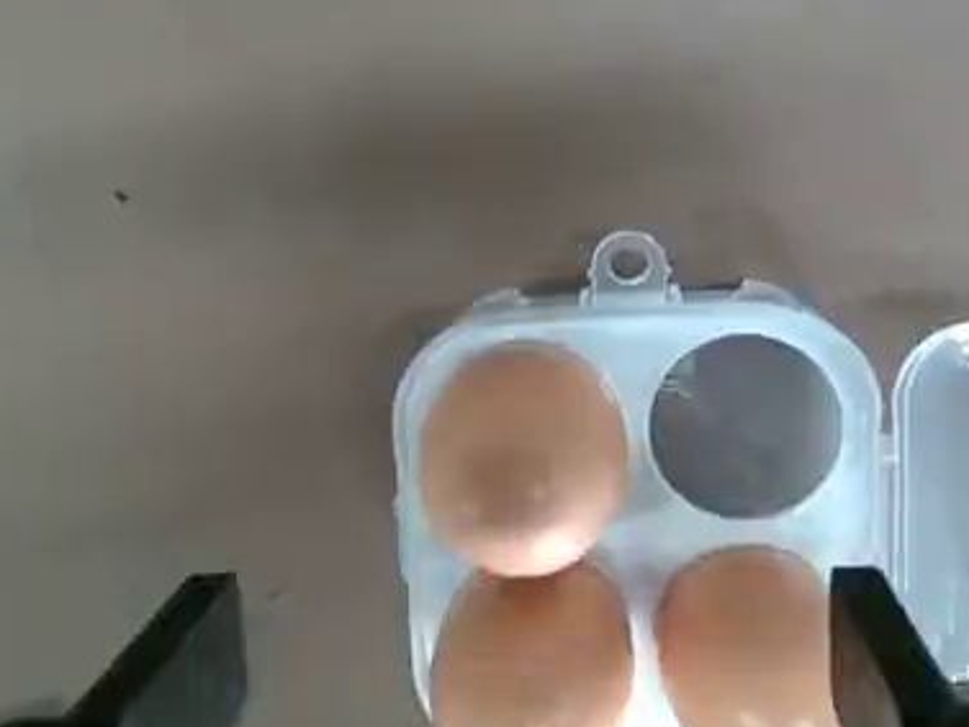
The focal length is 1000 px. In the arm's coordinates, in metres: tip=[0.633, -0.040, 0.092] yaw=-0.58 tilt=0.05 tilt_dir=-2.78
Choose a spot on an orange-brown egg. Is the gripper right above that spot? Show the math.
Orange-brown egg: at (741, 622)
Where the gripper would land: (557, 504)
Gap right in the image ≈ 0.036 m
Gap up in the image ≈ -0.031 m
Image right, in the arm's axes = (cos(yaw), sin(yaw)) = (cos(-0.58), sin(-0.58)) = (0.836, -0.548)
Image up, in the arm's axes = (-sin(yaw), cos(yaw)) = (0.548, 0.836)
Move = gap right * image right + gap up * image up = 0.036 * (0.836, -0.548) + (-0.031) * (0.548, 0.836) = (0.013, -0.046) m
Target = tip + move = (0.633, -0.040) + (0.013, -0.046) = (0.646, -0.086) m
Length of the move = sqrt(0.013^2 + (-0.046)^2) = 0.048 m
Lined up (within 0.02 m)? 0.048 >= 0.02, so no
